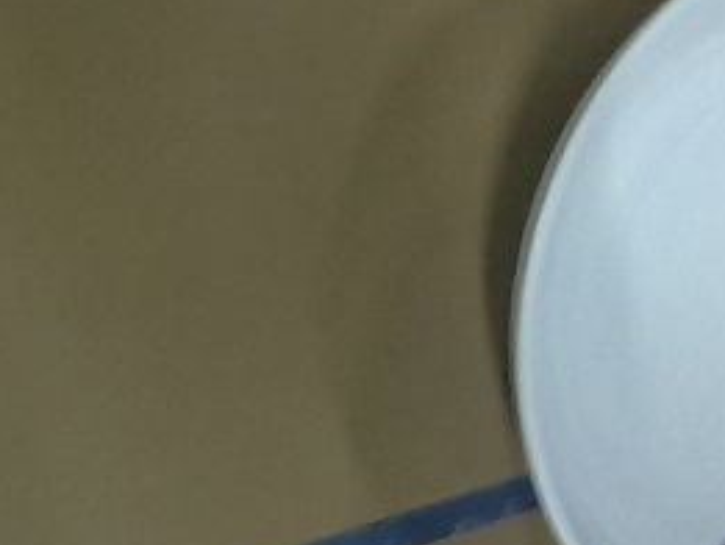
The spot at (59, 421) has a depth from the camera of 11.2 in.
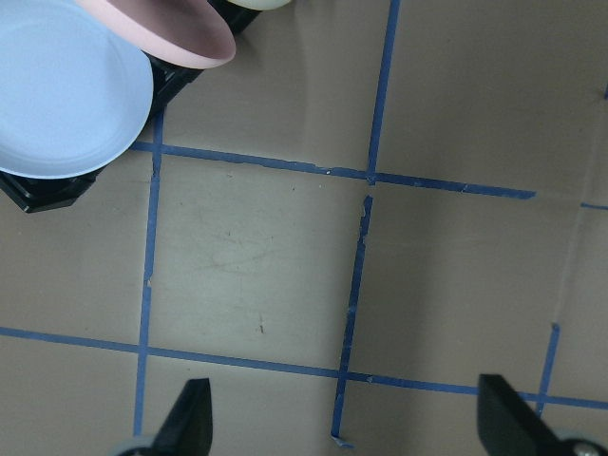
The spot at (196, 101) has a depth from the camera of 19.0 in.
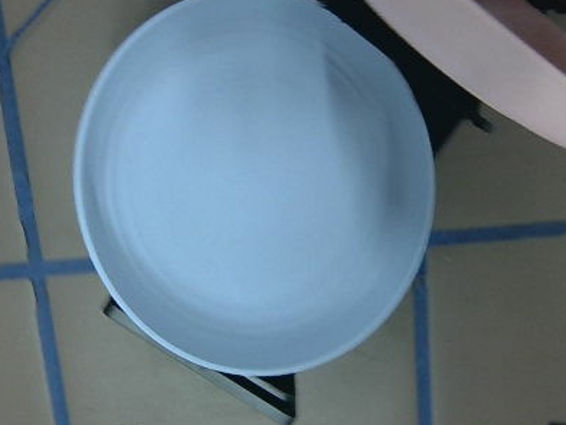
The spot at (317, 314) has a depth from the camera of 15.3 in.
